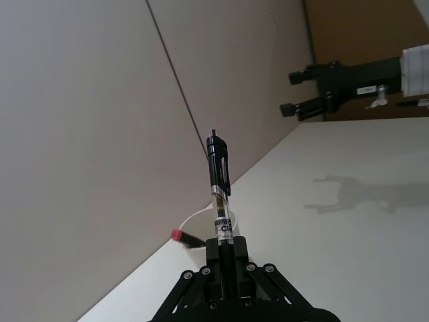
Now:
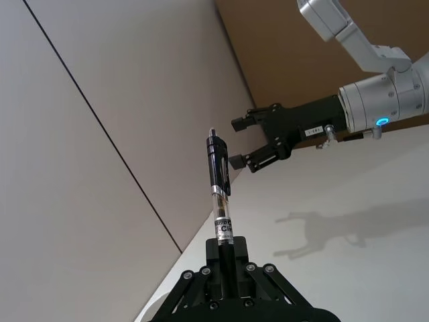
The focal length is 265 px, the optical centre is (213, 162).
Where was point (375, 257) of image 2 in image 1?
[401, 224]
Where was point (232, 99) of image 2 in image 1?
[293, 62]
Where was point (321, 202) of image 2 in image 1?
[361, 171]
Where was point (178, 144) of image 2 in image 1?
[233, 96]
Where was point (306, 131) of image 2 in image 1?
[359, 89]
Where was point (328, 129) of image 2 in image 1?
[381, 89]
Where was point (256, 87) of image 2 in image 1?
[320, 52]
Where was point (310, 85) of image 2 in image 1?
[380, 56]
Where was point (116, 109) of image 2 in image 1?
[184, 52]
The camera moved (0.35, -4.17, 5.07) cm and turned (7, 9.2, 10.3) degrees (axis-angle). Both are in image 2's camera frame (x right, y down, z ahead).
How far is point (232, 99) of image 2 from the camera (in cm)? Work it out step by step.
Match in image 1: (293, 62)
Lens distortion: small
With the camera's turn undone = (293, 62) rotated by (-7, -9.2, -10.3) degrees = (231, 92)
Shift in y = 92 - 99 = -7 px, too small to triangulate
Depth by eye ≈ 91.1 cm
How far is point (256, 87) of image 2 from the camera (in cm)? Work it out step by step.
Match in image 1: (320, 52)
Lens distortion: small
With the camera's turn undone = (320, 52) rotated by (-7, -9.2, -10.3) degrees = (253, 80)
Shift in y = 80 - 87 = -7 px, too small to triangulate
Depth by eye ≈ 87.6 cm
